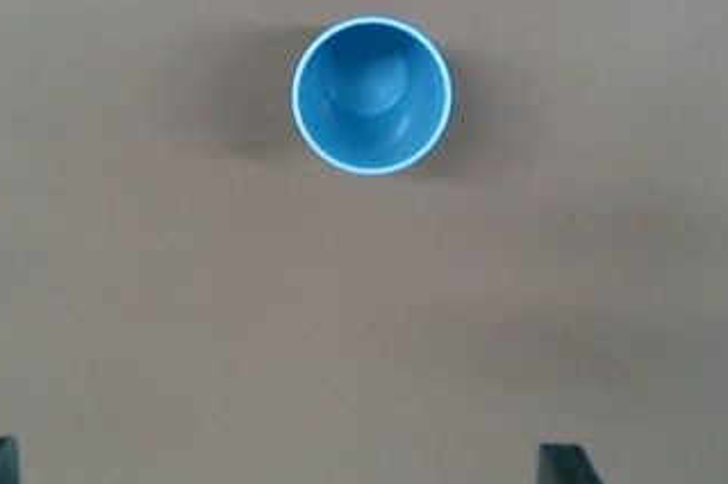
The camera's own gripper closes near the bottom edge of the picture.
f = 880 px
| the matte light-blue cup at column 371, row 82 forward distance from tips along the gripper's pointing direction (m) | 0.38 |
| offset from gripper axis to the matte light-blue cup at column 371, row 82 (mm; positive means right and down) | (31, -53) |
